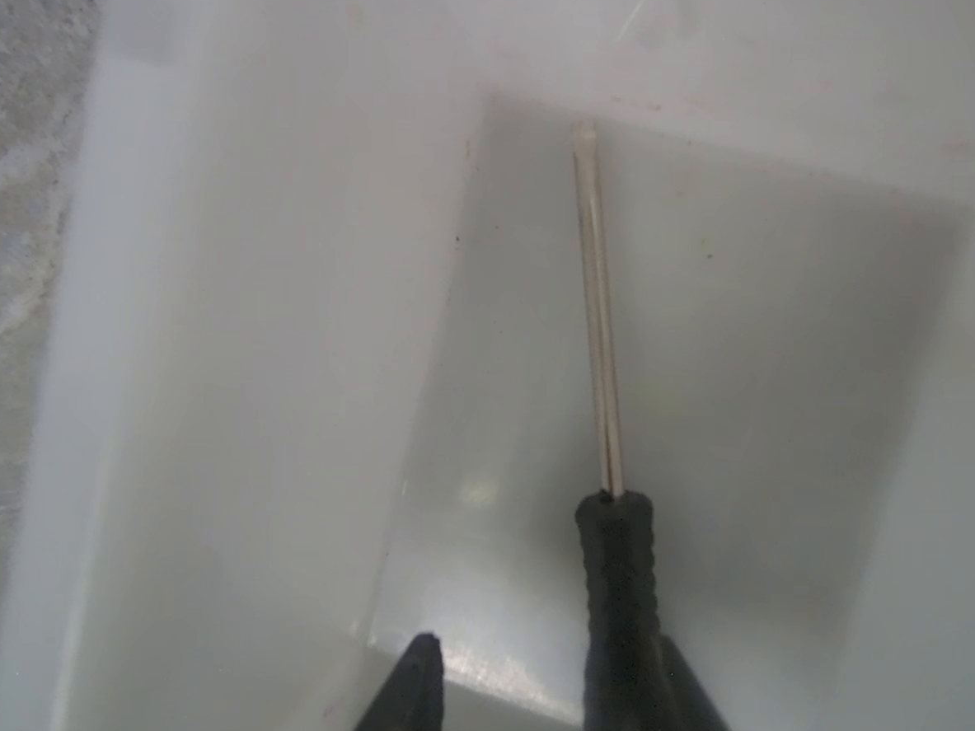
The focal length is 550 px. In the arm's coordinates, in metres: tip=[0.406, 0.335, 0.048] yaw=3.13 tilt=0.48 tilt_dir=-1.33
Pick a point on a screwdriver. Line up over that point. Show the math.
Screwdriver: pixel (617, 568)
Going straight down, the gripper lands at: (579, 591)
Gap right in the image: about 0.009 m
Gap up in the image: about 0.012 m
Image right, in the arm's axes = (cos(yaw), sin(yaw)) = (cos(3.13), sin(3.13)) = (-1.000, 0.012)
Image up, in the arm's axes = (-sin(yaw), cos(yaw)) = (-0.012, -1.000)
Move = gap right * image right + gap up * image up = 0.009 * (-1.000, 0.012) + 0.012 * (-0.012, -1.000) = (-0.009, -0.012) m
Goal = tip + move = (0.406, 0.335) + (-0.009, -0.012) = (0.397, 0.323) m
Distance to move = sqrt((-0.009)^2 + (-0.012)^2) = 0.015 m
Lined up already (within 0.02 m)? 0.015 < 0.02, so yes
